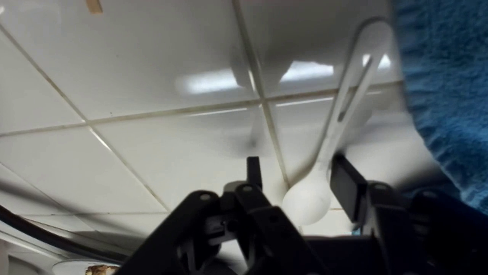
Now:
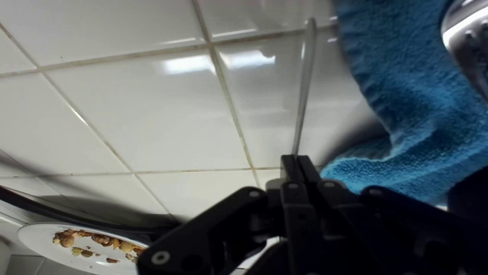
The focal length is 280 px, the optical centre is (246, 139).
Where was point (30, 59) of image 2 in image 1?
[80, 114]
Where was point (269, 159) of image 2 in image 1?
[313, 201]
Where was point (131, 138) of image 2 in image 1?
[171, 182]
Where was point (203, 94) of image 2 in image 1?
[250, 143]
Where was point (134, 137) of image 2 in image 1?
[175, 181]
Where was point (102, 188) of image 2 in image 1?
[137, 225]
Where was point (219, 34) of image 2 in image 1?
[273, 91]
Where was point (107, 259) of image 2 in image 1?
out of view
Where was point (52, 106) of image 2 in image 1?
[96, 154]
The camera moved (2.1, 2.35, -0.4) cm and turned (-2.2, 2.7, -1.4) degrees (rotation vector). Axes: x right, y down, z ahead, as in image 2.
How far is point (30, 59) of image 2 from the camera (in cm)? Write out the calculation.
In image 1: (80, 114)
Lens distortion: small
Corrected for the turn = (80, 114) rotated by (2.2, -2.7, 1.4) degrees = (62, 98)
Disparity in y = 98 - 59 = 39 px
Pixels from centre = 98 - 139 = -41 px
Depth = (focal length * move down - pixels from centre * move ahead) / disparity = (280 * 2.35 - (-41) * (-0.4)) / 39 = (658 - 16.4) / 39 = 641.6 / 39 = 16.5 cm
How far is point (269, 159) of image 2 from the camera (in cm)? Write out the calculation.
In image 1: (313, 201)
Lens distortion: small
Corrected for the turn = (313, 201) rotated by (2.2, -2.7, 1.4) degrees = (297, 191)
Disparity in y = 191 - 159 = 32 px
Pixels from centre = 191 - 139 = 52 px
Depth = (focal length * move down - pixels from centre * move ahead) / disparity = (280 * 2.35 - 52 * (-0.4)) / 32 = (658 - (-20.8)) / 32 = 678.8 / 32 = 21.2 cm
